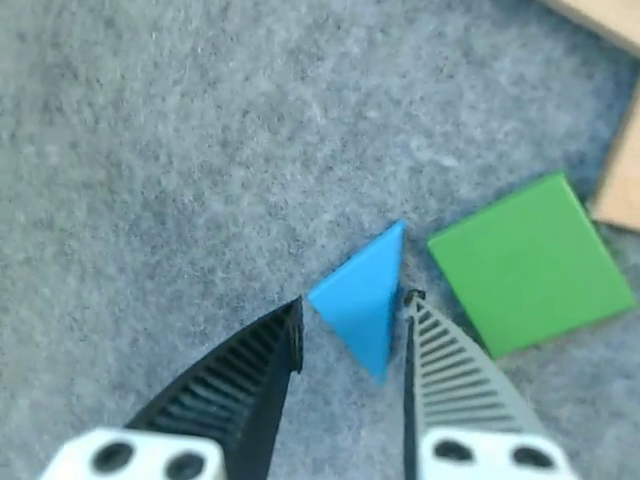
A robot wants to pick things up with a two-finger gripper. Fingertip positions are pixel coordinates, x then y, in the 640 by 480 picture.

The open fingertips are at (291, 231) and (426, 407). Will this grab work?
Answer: Yes

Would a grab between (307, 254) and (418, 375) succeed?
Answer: Yes

